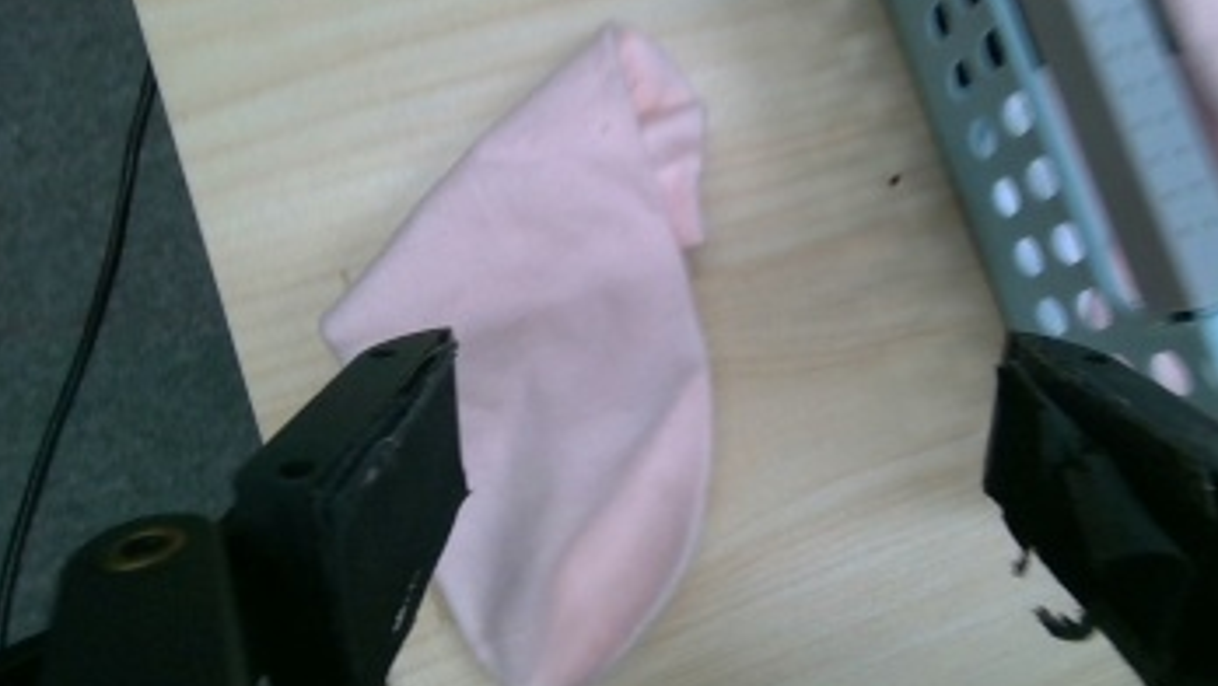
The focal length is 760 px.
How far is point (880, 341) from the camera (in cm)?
19.7
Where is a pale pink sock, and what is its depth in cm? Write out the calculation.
Position in the image: (530, 260)
Opposite edges: (420, 207), (705, 491)
Size in the image = sqrt((705 - 420)^2 + (491 - 207)^2) = 402 px
Actual size ≈ 9.7 cm
Distance = focal length * actual size / size in the image = 760 * 9.7 / 402 = 18.3 cm
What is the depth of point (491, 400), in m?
0.19
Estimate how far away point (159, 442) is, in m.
0.79
